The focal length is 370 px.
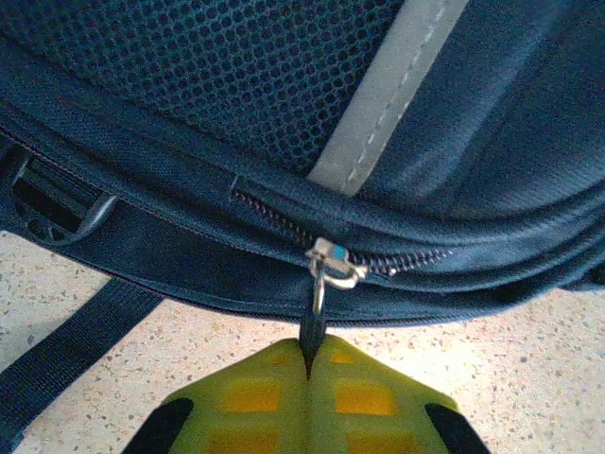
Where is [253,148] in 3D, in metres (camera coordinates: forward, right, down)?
(0.093, -0.012, -0.020)

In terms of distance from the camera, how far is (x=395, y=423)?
0.189 feet

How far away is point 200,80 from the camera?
3.47 inches

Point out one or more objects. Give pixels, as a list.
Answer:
- metal slider (333, 262)

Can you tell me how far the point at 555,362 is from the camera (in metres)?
0.209

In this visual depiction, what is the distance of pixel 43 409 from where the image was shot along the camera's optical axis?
0.583 ft

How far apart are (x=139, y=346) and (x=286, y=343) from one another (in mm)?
128

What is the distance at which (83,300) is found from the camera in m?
0.178

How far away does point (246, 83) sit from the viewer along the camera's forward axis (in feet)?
0.292

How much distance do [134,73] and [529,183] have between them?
0.328ft

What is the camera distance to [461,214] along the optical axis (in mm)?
93

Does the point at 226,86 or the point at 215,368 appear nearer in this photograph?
the point at 226,86

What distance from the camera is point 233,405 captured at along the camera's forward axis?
0.232 ft

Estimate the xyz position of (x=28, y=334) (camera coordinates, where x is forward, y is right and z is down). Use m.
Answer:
(0.176, -0.132, 0.052)

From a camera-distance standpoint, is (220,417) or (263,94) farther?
(263,94)

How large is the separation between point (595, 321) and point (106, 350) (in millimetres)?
267

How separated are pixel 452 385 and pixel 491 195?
151 mm
